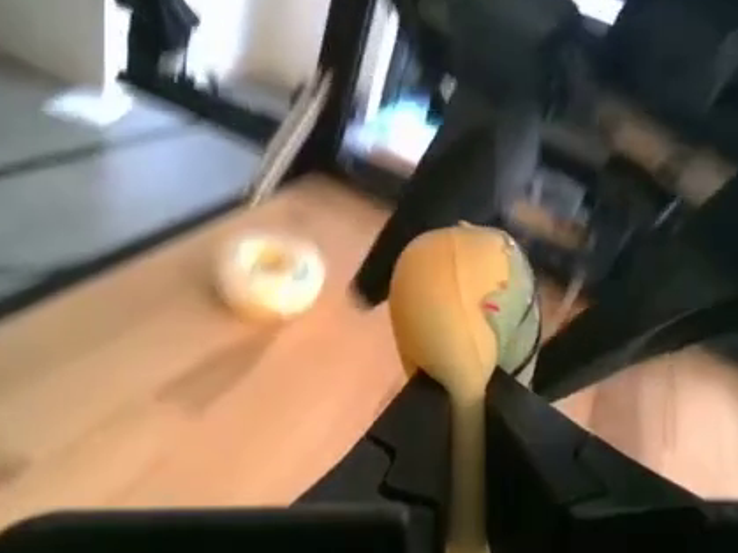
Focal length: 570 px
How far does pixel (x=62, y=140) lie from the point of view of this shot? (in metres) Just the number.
2.215
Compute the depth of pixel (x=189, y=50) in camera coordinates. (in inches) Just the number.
26.0
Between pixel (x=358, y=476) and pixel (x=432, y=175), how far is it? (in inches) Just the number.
3.6
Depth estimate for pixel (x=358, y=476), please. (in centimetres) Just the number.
6.4
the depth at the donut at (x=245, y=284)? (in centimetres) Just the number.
40.0
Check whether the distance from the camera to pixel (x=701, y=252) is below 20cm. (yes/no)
Yes
